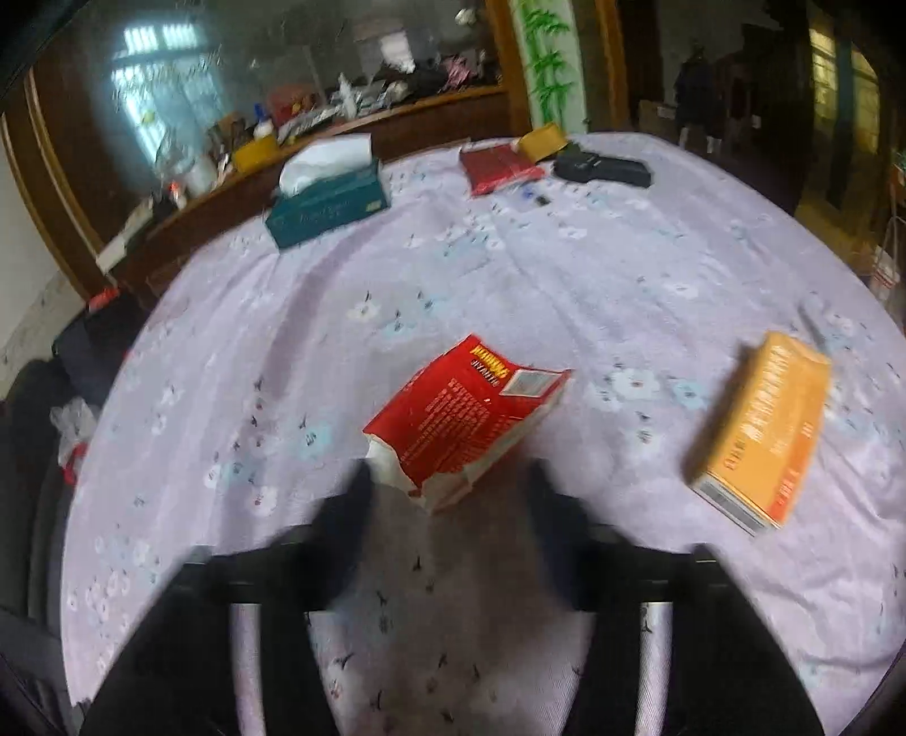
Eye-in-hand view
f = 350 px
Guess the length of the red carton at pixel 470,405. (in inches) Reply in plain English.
The longest measurement of the red carton at pixel 470,405 is around 3.4 inches.

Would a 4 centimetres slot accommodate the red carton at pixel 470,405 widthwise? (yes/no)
no

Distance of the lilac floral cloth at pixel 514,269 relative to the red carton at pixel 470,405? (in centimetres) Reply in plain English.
The distance of the red carton at pixel 470,405 from the lilac floral cloth at pixel 514,269 is about 12.6 centimetres.

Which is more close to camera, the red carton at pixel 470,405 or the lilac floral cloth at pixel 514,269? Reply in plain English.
In the comparison between the red carton at pixel 470,405 and the lilac floral cloth at pixel 514,269, the closer to the camera is the red carton.

